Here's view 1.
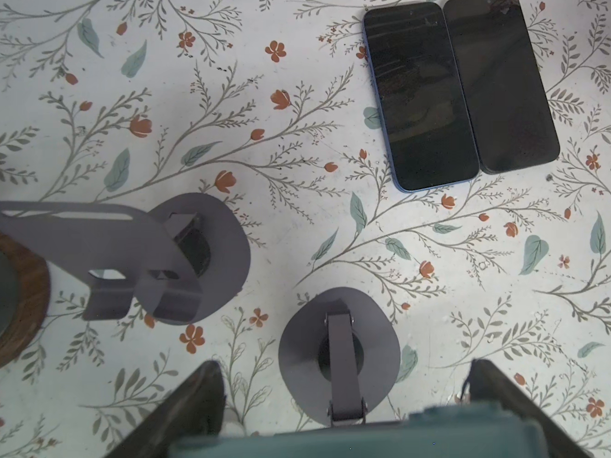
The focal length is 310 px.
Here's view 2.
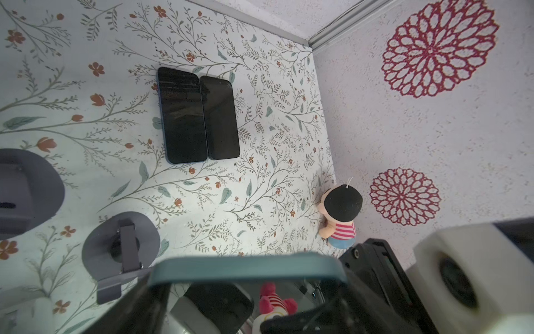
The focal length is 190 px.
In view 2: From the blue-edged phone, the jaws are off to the right as seen in the photo.
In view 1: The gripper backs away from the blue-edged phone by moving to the left.
